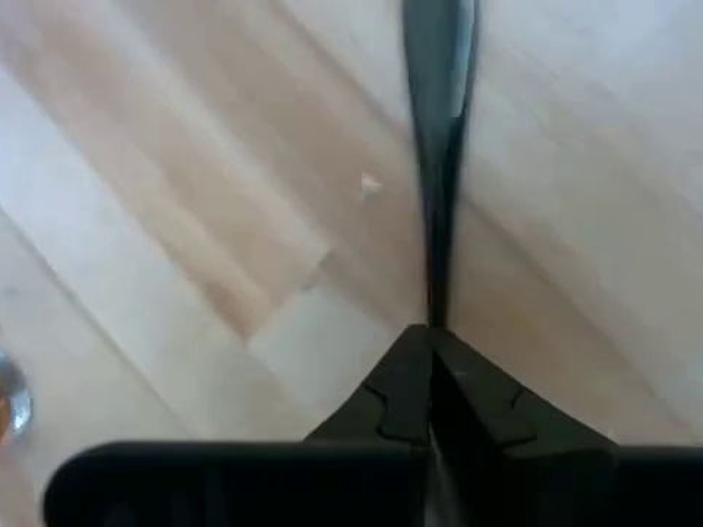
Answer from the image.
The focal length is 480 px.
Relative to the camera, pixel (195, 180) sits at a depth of 5.6 inches.
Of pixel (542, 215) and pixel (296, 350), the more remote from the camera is pixel (296, 350).
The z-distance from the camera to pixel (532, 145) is 4.0 inches.
